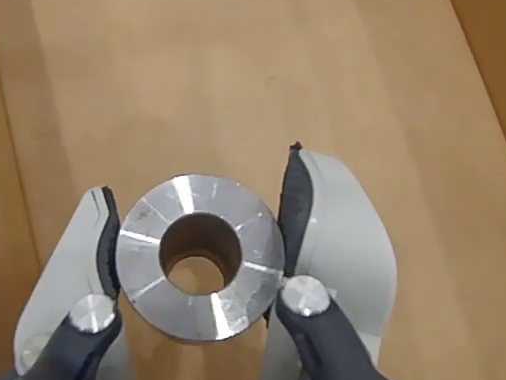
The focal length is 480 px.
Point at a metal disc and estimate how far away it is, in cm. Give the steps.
Pixel: (167, 219)
Opposite edges: (200, 175), (200, 341)
Size in pixels = 341 - 175 = 166 px
Physical size ≈ 3.9 cm
Depth = focal length · physical size / size in pixels = 480 · 3.9 / 166 = 11.3 cm
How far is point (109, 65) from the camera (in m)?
0.195
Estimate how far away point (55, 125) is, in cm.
18.9
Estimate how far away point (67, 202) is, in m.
0.184
